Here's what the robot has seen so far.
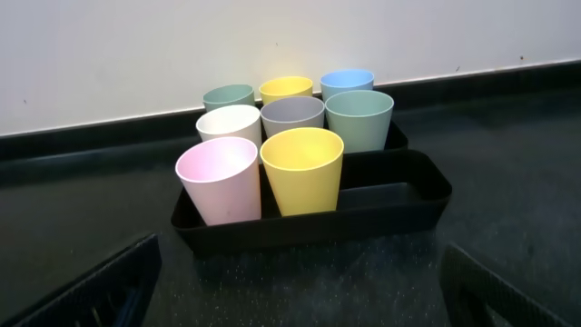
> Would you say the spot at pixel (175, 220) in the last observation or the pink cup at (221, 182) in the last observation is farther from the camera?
The spot at pixel (175, 220) in the last observation.
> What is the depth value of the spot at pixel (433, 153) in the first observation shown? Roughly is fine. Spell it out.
Three hundred eighty millimetres.
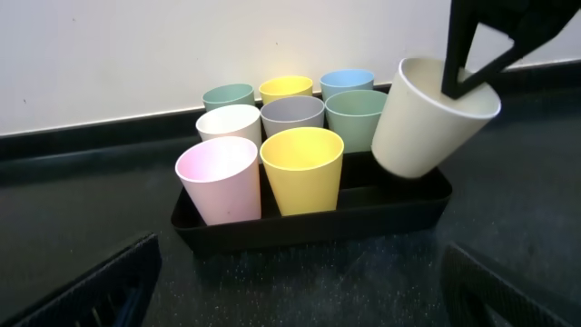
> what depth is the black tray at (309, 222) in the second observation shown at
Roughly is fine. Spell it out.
Two hundred sixty-one millimetres.
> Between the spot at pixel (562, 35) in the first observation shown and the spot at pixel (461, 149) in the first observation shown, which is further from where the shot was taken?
The spot at pixel (562, 35) in the first observation shown.
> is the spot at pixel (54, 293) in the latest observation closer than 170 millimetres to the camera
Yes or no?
Yes.
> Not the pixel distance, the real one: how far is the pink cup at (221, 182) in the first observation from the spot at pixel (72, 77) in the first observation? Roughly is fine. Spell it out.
Three hundred seventy-nine millimetres.
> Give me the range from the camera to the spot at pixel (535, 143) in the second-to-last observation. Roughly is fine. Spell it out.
Three hundred seventy-three millimetres.
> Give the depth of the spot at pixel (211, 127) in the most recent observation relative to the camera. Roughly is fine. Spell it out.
Three hundred fifty millimetres.
